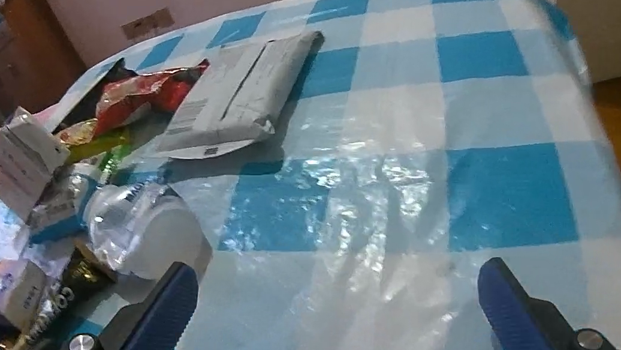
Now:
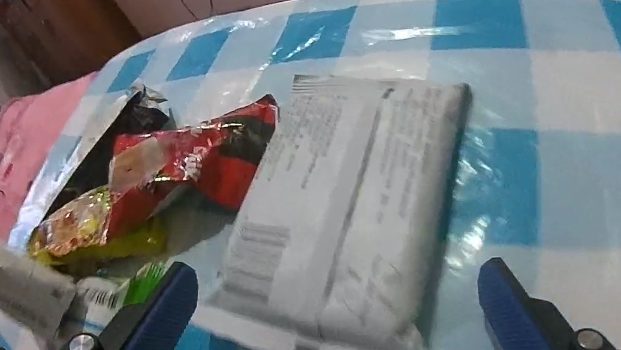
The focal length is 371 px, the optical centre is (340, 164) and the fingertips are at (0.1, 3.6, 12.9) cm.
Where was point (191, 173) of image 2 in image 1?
[154, 89]
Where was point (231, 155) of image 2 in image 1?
[179, 81]
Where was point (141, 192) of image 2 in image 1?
[121, 104]
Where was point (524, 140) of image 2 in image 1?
[350, 51]
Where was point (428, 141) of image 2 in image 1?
[287, 51]
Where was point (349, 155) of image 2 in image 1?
[244, 66]
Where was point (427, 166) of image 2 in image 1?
[284, 59]
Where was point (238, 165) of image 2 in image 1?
[183, 86]
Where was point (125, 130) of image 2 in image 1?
[111, 80]
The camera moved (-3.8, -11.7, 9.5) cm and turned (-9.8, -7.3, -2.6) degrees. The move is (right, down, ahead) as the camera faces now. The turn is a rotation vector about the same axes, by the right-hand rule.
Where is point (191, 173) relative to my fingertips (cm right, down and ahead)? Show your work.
Same point in image 1: (154, 89)
Lens distortion: too large to triangulate
Estimated depth ≈ 17.7 cm
Right of the camera ≈ -7.6 cm
Down from the camera ≈ 0.5 cm
From the fingertips = (right, down, depth) − fingertips = (-7.6, 0.5, 17.7) − (0.1, 3.6, 12.9) = (-7.7, -3.1, 4.8) cm
Between the fingers? no
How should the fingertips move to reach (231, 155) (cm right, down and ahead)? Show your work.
Same point in image 1: (179, 81)
Lens distortion: too large to triangulate
Estimated depth ≈ 18.4 cm
Right of the camera ≈ -5.6 cm
Down from the camera ≈ -0.5 cm
From the fingertips = (right, down, depth) − fingertips = (-5.6, -0.5, 18.4) − (0.1, 3.6, 12.9) = (-5.7, -4.1, 5.5) cm
Between the fingers? no
